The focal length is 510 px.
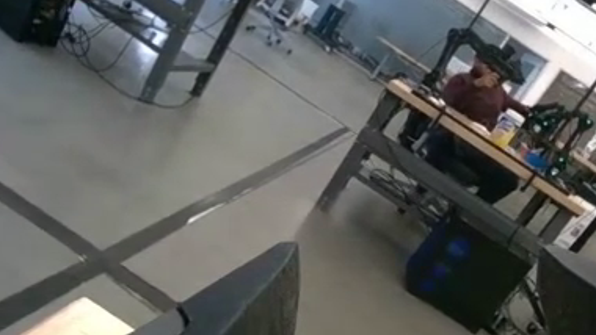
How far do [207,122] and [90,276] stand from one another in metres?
1.673

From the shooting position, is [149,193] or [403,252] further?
[403,252]

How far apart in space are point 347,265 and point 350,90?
244.9 cm

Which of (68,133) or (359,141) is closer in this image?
(68,133)

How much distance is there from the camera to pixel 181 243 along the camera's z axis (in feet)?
6.693

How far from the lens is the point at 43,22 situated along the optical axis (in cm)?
301.5

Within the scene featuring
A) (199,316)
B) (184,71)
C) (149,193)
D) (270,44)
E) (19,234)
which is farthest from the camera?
(270,44)

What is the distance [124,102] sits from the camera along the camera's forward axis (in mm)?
2945

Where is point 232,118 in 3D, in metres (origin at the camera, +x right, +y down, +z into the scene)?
(-0.415, -0.327, 3.487)

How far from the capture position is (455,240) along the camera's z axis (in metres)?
2.502

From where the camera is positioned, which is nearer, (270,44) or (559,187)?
(559,187)

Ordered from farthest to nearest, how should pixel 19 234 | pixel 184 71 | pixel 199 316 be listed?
1. pixel 184 71
2. pixel 19 234
3. pixel 199 316

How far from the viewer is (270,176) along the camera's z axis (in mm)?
2961

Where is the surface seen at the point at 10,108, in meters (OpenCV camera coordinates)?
(-1.209, -0.249, 2.361)

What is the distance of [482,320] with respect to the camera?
8.253 ft

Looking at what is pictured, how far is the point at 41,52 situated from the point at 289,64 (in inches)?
89.09

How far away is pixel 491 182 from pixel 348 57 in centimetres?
241.9

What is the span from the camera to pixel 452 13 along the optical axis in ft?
14.380

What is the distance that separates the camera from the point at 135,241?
1933mm

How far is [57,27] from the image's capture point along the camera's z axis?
3.098m

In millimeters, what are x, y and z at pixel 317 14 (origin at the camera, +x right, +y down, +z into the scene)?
(199, -1430, 4808)

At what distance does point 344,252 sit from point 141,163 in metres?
1.043

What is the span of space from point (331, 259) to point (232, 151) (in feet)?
3.155
